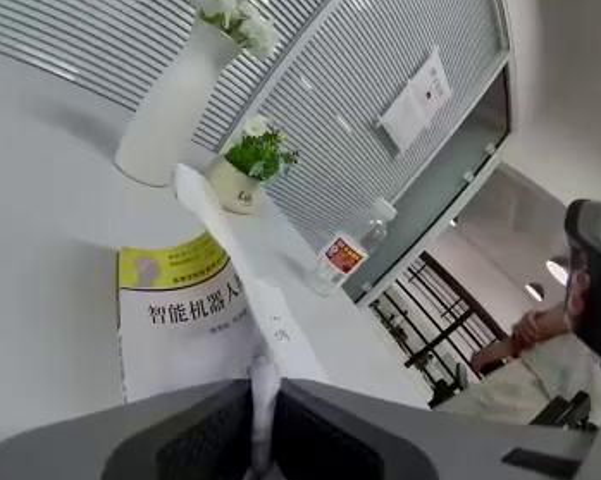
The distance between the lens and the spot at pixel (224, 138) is 87 centimetres.
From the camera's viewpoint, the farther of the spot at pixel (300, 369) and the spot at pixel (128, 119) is the spot at pixel (128, 119).
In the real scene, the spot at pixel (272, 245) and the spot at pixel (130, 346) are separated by 37 centimetres, point to point.
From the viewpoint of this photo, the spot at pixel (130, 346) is 14 centimetres away.
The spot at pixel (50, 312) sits 12 centimetres from the camera.
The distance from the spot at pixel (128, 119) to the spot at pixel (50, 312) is 62 centimetres.
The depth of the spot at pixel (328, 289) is 45 centimetres.
